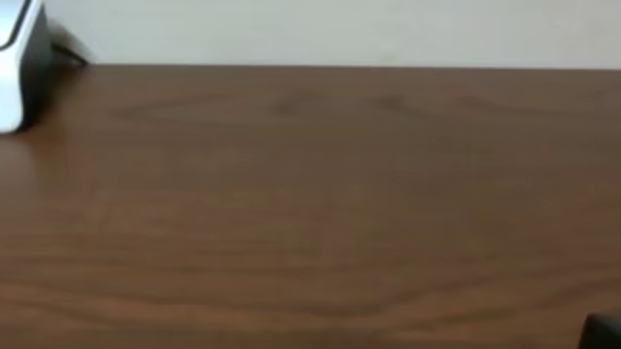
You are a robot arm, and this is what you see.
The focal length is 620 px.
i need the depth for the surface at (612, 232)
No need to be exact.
Approx. 407 millimetres

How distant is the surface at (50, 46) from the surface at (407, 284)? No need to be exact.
Approx. 423 millimetres

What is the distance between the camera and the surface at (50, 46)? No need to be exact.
Approx. 581 millimetres

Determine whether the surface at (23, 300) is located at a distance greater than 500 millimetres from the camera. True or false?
False

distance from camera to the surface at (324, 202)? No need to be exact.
Approx. 418 millimetres

